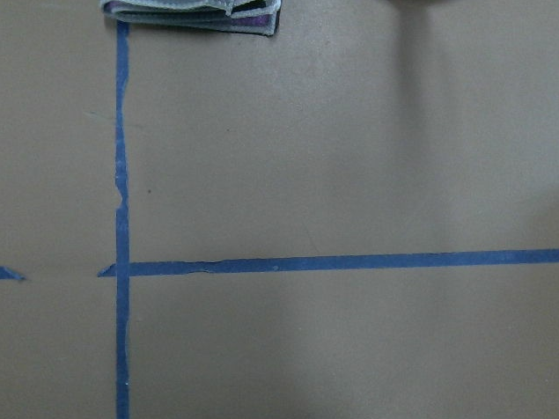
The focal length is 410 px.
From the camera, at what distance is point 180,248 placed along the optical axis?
30.4cm

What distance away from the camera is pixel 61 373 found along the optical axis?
0.989ft

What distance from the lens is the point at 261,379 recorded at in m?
0.298

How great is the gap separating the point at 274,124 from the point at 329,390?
200 millimetres

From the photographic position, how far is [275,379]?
0.297 meters

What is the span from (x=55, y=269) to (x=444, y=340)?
29.2 centimetres

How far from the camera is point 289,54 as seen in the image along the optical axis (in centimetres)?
30.9

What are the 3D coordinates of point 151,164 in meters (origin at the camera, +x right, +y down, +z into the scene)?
(-0.096, -0.034, 0.308)

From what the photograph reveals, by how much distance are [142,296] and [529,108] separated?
1.051 ft

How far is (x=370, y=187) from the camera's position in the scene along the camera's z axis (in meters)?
0.302

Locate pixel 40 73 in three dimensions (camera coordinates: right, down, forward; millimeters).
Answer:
(-184, -105, 313)

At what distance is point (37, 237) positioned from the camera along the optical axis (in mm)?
307

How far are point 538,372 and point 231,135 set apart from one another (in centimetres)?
28.3

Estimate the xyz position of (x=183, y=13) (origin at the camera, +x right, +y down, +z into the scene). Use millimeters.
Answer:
(-71, -146, 302)

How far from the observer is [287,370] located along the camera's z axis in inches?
11.71

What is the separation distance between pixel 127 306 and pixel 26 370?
0.290 feet

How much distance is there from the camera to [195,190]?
1.003 feet

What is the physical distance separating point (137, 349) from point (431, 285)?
22.1 centimetres
